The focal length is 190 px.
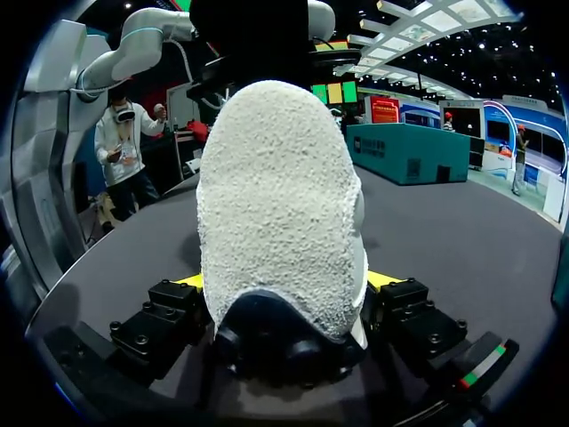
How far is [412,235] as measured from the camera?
188 mm

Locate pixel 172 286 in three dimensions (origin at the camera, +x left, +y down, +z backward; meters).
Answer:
(0.055, 0.039, -0.073)

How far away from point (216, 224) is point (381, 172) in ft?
1.581

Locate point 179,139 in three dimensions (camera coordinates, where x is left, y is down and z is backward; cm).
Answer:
(119.1, -73.5, -175.7)

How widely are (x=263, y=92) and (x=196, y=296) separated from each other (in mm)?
94

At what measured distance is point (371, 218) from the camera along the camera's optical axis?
0.792 feet

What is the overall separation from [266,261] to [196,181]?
630 mm

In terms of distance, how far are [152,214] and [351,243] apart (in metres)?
0.402

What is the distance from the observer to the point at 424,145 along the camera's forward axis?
1.094ft

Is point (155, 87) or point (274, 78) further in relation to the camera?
point (155, 87)

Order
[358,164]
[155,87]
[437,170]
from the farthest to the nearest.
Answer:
[155,87] > [358,164] > [437,170]

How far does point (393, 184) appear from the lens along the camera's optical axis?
380 millimetres

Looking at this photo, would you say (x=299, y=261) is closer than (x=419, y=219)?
Yes

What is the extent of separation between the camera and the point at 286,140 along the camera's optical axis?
0.207 ft

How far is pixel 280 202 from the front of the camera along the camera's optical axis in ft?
0.200

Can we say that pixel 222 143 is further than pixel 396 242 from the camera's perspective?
No

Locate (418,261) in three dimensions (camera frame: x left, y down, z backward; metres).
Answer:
(-0.129, 0.054, -0.146)

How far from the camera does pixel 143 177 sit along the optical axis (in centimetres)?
115.4

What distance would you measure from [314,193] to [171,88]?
5661 mm

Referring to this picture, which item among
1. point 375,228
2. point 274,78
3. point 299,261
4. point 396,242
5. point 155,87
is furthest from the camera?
point 155,87

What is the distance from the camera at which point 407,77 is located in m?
4.957

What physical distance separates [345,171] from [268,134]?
1.19 inches

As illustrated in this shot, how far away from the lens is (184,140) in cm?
186.4
